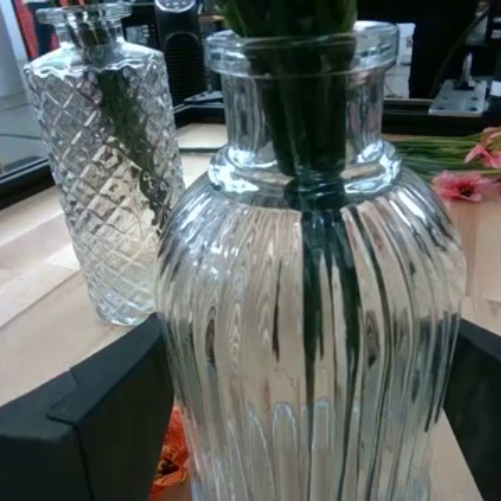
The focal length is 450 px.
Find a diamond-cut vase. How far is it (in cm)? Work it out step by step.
Location: (102, 181)
Edge pixels: (53, 175), (177, 146)
Span in the image = sqrt((177 - 53)**2 + (175 - 146)**2) = 127 px
True span ~ 5.4 cm
Distance from the camera = focal length * true span / span in the image = 450 * 5.4 / 127 = 19.1 cm
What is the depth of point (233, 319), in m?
0.08
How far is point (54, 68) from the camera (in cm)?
16.5
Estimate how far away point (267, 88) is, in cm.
6.9
